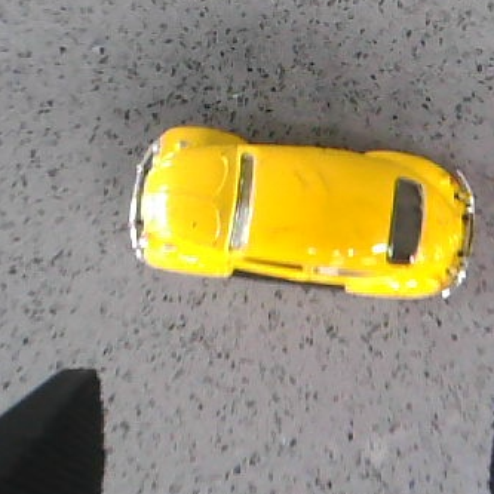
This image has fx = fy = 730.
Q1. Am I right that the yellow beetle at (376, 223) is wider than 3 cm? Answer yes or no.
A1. yes

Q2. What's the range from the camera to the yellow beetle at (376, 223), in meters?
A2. 0.220

